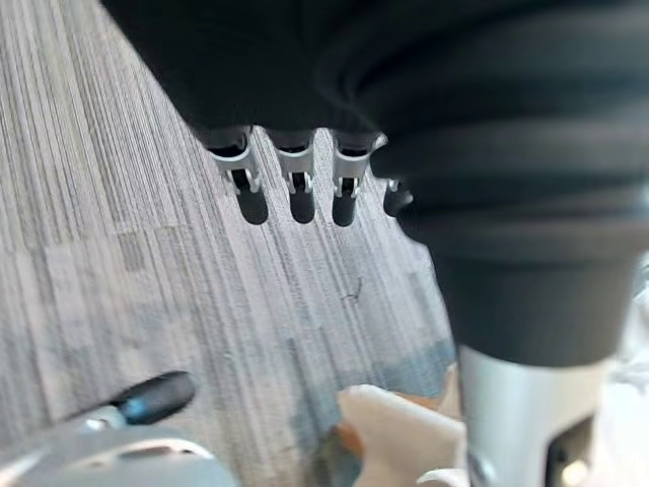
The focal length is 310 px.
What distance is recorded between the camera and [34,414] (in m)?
0.386

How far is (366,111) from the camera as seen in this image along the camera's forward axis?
0.208 feet

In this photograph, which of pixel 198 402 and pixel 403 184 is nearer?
pixel 403 184

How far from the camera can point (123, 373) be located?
1.448ft

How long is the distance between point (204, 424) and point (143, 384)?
113mm

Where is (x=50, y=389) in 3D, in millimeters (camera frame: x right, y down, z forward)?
(-370, 176, 399)

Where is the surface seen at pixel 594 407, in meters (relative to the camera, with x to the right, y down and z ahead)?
(0.052, 0.031, 0.061)

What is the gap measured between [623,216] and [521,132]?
21 mm

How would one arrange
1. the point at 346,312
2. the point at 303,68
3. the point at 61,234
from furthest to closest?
1. the point at 346,312
2. the point at 61,234
3. the point at 303,68

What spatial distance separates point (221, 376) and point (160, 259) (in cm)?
21.3

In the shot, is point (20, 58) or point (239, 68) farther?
point (20, 58)

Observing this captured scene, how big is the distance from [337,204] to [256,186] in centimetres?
4.8

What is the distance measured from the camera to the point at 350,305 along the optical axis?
0.627 metres

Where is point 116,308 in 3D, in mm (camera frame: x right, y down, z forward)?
(-319, 81, 452)

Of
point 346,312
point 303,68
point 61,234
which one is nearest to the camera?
point 303,68

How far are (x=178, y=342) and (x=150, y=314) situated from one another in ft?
0.200

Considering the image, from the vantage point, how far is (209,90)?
7.3cm

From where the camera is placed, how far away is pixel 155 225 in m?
0.497

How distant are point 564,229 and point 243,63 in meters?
0.068

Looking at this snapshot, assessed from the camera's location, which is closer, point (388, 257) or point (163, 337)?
point (163, 337)

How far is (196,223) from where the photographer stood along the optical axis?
0.525 m

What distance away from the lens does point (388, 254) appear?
69.9cm

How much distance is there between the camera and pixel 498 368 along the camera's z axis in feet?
0.212
